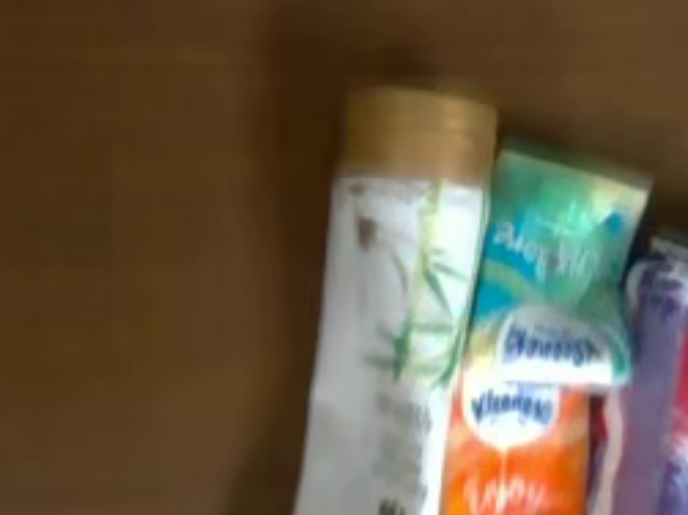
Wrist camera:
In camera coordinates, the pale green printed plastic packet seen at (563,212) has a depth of 278 millimeters.
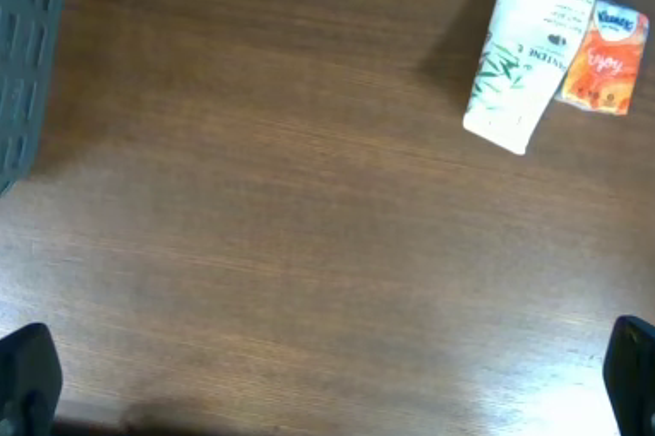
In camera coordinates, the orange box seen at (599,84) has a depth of 400 millimeters.
